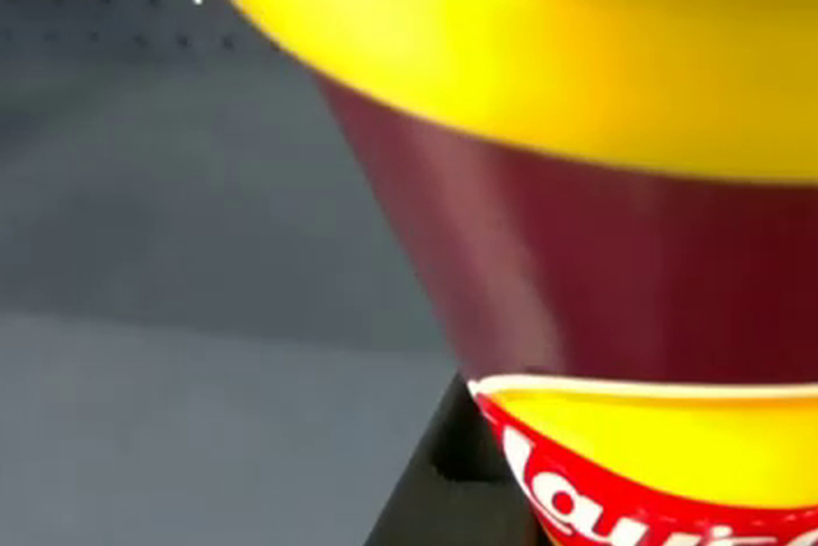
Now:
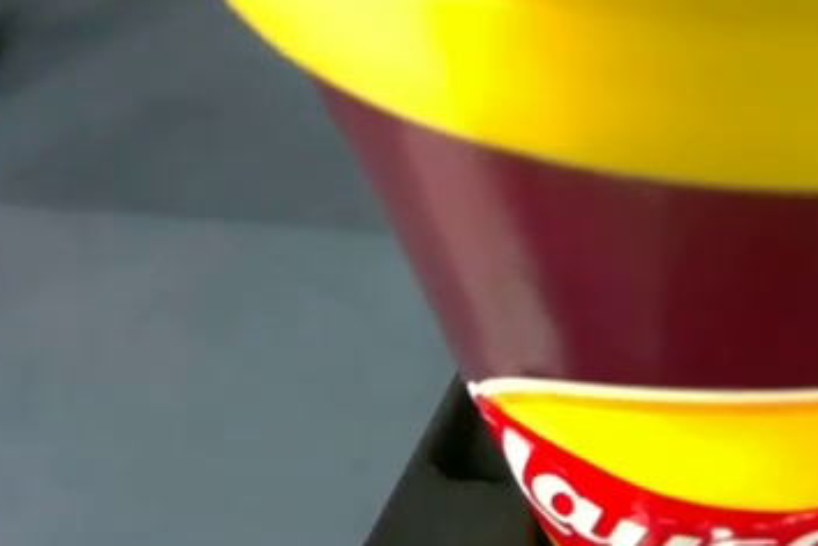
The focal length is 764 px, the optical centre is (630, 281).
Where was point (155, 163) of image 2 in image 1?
[80, 266]
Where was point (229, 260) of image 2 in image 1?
[139, 371]
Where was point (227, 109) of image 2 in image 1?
[155, 211]
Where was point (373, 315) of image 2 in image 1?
[270, 434]
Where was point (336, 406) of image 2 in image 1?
[224, 530]
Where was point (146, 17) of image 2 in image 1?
[89, 111]
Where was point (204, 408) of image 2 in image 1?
[96, 530]
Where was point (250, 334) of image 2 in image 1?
[150, 451]
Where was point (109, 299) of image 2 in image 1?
[18, 412]
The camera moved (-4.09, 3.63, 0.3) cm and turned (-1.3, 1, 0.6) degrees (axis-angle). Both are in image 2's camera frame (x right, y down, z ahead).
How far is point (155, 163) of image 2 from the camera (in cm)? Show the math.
Match in image 1: (80, 266)
Lens distortion: small
Corrected for the turn = (80, 266) rotated by (1.3, -1, -0.6) degrees = (59, 254)
Shift in x = 59 − 155 = -96 px
Pixels from centre = 59 − 630 = -571 px
Depth = (focal length × move right − pixels from centre × move ahead) ÷ shift = (764 × (-4.09) − (-571) × 0.3) ÷ (-96) = (-3124.76 − (-171.3)) ÷ (-96) = -2953.46 ÷ (-96) = 30.8 cm
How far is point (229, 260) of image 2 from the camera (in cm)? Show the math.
Match in image 1: (139, 371)
Lens distortion: small
Corrected for the turn = (139, 371) rotated by (1.3, -1, -0.6) degrees = (122, 360)
Shift in x = 122 − 229 = -107 px
Pixels from centre = 122 − 630 = -508 px
Depth = (focal length × move right − pixels from centre × move ahead) ÷ shift = (764 × (-4.09) − (-508) × 0.3) ÷ (-107) = (-3124.76 − (-152.4)) ÷ (-107) = -2972.36 ÷ (-107) = 27.8 cm
